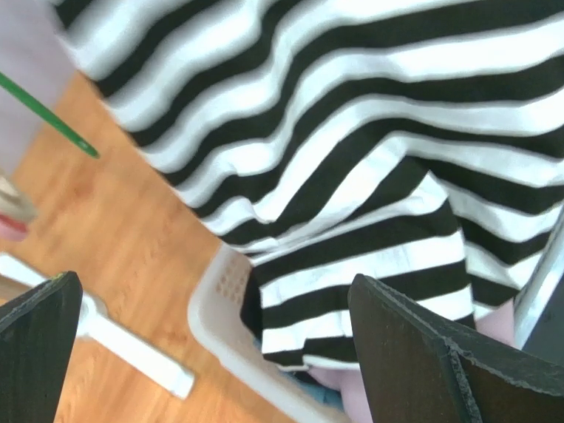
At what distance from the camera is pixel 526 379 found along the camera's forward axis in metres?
0.076

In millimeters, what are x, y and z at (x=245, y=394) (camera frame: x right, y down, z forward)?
(-42, 206, 532)

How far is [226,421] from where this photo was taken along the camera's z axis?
526mm

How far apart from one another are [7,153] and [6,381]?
76.8 cm

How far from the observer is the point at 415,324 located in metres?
0.105

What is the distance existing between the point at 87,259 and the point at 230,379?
27.3 centimetres

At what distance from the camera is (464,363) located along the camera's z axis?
0.086m

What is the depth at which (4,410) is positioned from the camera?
8.8 cm

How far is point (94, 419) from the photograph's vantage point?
56.4cm

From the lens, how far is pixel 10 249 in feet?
2.278

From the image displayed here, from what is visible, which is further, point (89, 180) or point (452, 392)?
point (89, 180)

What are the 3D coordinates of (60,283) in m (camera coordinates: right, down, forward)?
(-0.060, 0.019, 0.123)

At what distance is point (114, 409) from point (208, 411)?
0.127 metres

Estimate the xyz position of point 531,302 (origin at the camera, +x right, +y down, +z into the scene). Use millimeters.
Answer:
(194, 72, 403)

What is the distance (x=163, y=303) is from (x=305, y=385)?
24.4cm

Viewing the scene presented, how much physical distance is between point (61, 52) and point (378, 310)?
2.636 ft

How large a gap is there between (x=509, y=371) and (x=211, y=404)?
51.1 centimetres

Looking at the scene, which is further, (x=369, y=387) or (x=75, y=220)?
(x=75, y=220)

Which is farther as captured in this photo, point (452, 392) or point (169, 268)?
point (169, 268)

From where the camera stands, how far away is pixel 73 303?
0.135 m

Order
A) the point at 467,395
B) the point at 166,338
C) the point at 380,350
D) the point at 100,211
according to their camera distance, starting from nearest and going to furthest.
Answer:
the point at 467,395, the point at 380,350, the point at 166,338, the point at 100,211

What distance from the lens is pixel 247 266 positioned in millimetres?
510

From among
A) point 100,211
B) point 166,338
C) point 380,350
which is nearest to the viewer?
point 380,350
